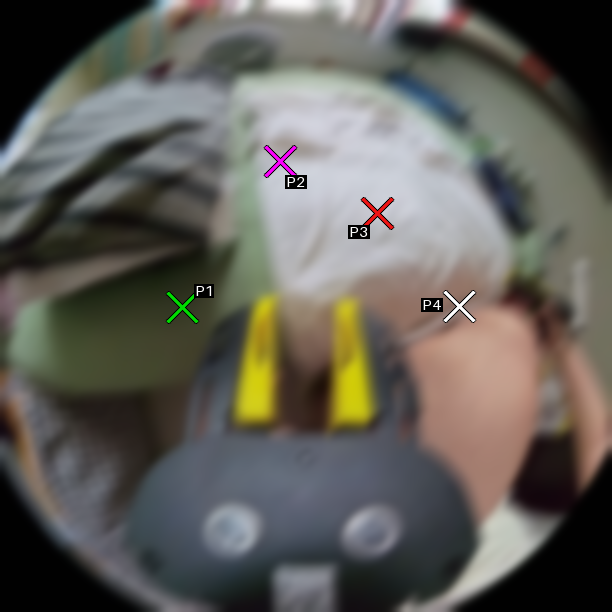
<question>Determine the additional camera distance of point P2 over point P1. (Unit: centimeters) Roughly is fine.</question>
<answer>6 centimetres.</answer>
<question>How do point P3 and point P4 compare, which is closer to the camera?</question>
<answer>Point P3.</answer>
